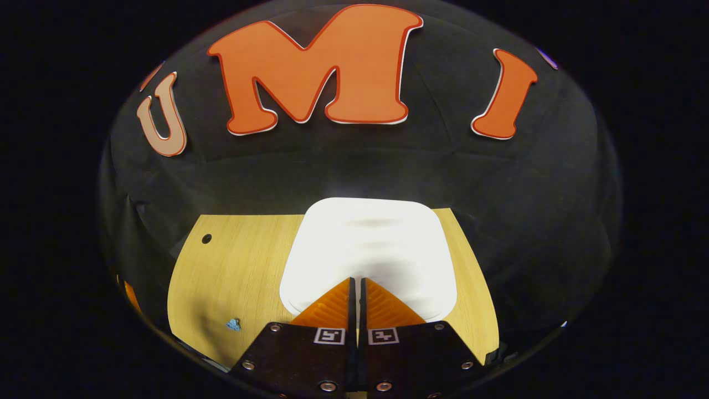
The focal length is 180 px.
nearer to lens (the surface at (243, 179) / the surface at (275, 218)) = surface at (243, 179)
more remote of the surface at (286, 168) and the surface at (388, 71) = surface at (286, 168)
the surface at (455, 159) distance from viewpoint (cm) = 37
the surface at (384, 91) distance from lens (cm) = 22
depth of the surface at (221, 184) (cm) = 40
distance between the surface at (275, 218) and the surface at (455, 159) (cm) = 57
